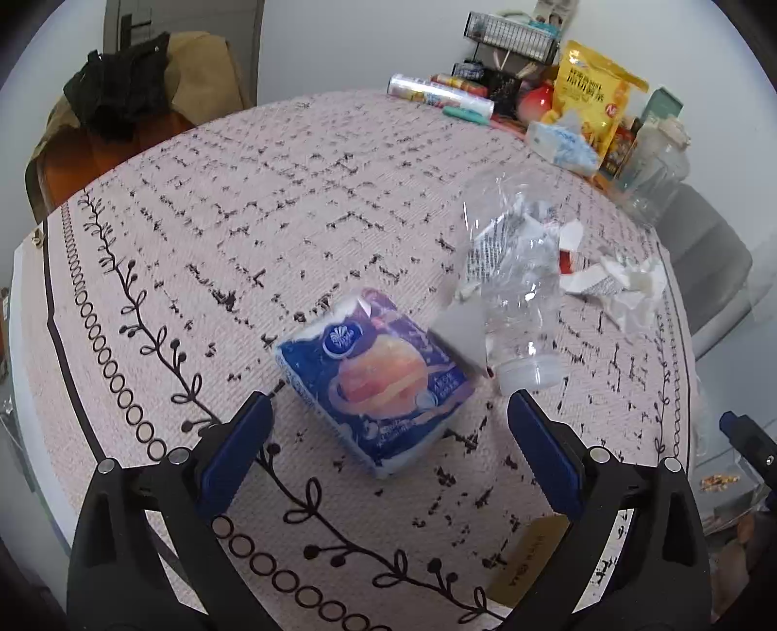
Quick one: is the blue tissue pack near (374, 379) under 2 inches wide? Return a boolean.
false
